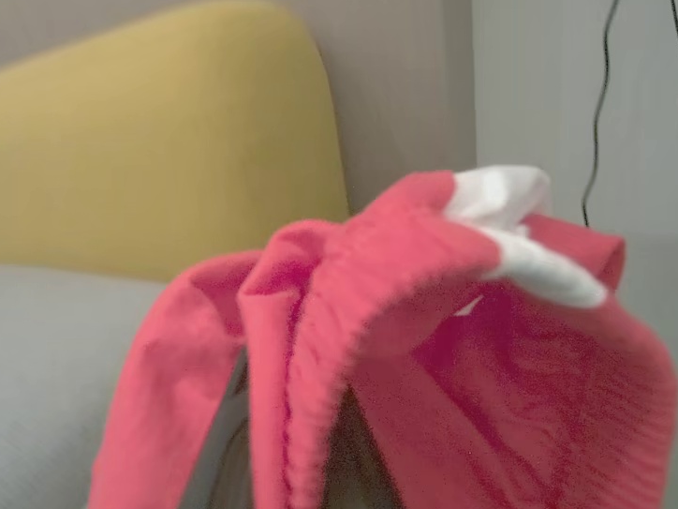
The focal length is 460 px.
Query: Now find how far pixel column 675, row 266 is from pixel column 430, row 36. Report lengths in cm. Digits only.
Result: 47.6
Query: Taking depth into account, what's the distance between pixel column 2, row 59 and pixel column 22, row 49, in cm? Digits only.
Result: 10.2
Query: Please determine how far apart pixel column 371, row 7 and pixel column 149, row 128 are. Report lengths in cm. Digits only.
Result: 39.1
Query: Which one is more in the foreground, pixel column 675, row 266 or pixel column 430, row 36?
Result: pixel column 675, row 266
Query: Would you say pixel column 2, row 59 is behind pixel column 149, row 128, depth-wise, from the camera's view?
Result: yes
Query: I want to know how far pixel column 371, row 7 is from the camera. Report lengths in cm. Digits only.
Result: 73.6
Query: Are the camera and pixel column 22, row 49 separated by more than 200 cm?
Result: no
